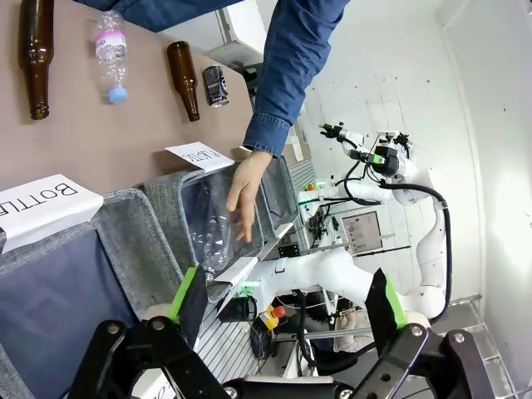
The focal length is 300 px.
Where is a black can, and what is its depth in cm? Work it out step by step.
Position in the image: (217, 86)
Edge pixels: (205, 88), (226, 84)
Size in pixels = √((226 - 205)² + (88 - 84)²) = 21 px
Actual size ≈ 5.8 cm
Distance = focal length · actual size / size in pixels = 300 · 5.8 / 21 = 82.9 cm
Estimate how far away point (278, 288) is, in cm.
98.3
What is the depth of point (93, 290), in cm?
36.0
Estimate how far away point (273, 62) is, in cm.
53.9
